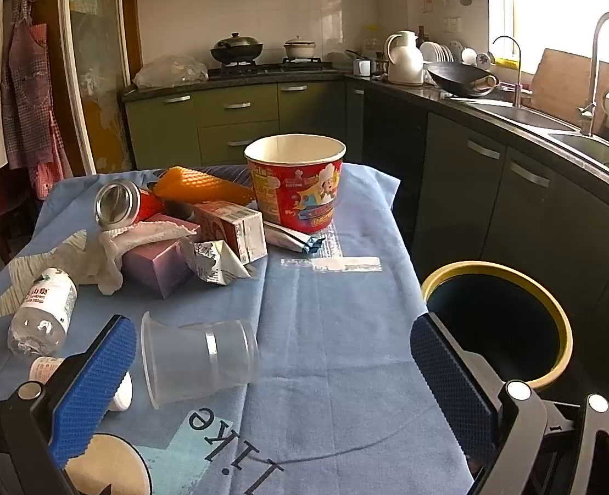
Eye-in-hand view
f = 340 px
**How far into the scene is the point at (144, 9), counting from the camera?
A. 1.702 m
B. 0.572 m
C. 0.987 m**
A. 1.702 m

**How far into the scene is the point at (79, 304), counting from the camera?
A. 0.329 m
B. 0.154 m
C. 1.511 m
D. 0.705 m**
A. 0.329 m

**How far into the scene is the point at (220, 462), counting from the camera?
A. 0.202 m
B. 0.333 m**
A. 0.202 m

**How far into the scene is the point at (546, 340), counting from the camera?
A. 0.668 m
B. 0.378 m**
B. 0.378 m

